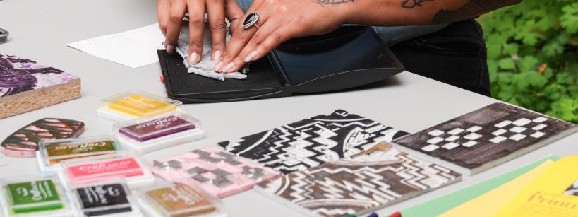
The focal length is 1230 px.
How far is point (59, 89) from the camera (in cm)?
146.6
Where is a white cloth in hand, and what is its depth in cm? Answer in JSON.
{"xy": [205, 56], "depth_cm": 157.9}
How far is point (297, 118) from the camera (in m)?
1.428
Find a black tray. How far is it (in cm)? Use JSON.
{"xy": [291, 68], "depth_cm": 151.6}
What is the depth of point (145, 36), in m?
1.743
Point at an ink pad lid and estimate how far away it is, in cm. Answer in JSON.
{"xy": [109, 168], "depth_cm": 125.6}
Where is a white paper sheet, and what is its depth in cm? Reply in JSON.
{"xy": [125, 46], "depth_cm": 168.6}
